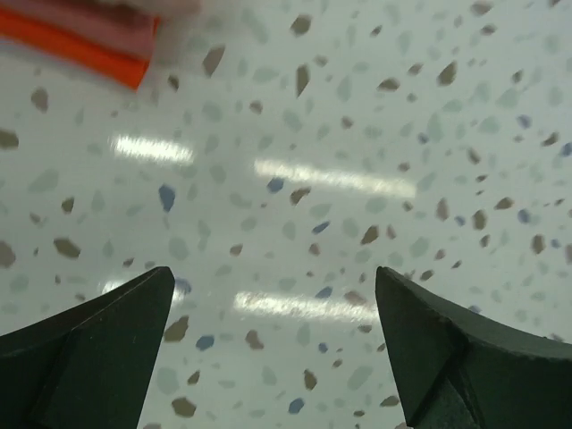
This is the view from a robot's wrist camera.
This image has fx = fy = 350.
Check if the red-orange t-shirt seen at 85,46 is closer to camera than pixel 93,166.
Yep.
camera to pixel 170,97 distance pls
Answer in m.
0.276
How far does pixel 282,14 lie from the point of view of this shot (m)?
0.287
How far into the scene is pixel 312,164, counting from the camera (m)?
0.298
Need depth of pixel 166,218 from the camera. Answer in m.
0.280
